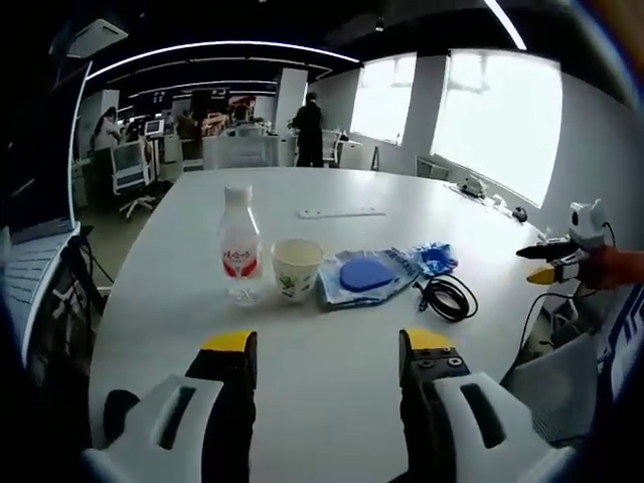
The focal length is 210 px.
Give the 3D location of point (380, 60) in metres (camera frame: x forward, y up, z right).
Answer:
(3.066, 3.629, 1.059)

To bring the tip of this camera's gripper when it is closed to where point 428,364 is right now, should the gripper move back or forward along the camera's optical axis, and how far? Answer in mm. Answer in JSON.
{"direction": "back", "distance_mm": 61}

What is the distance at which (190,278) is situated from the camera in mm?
309

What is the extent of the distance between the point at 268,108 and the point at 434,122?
465.9 centimetres

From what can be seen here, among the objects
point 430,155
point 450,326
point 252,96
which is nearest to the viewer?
point 450,326

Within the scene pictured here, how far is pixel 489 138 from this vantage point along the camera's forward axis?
5.930 feet

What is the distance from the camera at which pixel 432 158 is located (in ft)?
8.526

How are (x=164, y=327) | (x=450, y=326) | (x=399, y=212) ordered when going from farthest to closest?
(x=399, y=212) > (x=450, y=326) > (x=164, y=327)

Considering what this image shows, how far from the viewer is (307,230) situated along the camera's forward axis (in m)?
0.509

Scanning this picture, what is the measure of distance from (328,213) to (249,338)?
0.534m

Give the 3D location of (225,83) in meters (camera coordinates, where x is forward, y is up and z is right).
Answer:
(4.066, 4.238, -2.770)

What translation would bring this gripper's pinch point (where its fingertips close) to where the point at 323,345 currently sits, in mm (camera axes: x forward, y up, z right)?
(130, -87, -4)

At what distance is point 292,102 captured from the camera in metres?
4.938

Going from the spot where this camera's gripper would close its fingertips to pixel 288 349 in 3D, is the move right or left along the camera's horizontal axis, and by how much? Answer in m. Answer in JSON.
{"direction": "left", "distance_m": 0.048}

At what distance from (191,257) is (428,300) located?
455mm

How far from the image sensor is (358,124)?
4060 millimetres

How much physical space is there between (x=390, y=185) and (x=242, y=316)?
97.0 cm

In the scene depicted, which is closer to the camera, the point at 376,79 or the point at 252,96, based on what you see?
the point at 376,79

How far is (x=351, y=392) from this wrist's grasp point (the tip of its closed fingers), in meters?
0.149

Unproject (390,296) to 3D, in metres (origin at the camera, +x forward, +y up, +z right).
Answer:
(0.351, -0.098, 0.109)

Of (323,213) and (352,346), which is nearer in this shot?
(352,346)

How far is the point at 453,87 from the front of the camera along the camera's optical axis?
200.0 cm

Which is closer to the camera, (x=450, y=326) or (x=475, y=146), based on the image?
(x=450, y=326)

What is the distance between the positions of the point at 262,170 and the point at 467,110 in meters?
2.727

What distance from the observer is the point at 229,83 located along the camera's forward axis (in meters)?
4.138

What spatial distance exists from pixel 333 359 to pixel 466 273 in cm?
39.9

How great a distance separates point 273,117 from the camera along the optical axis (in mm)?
5103
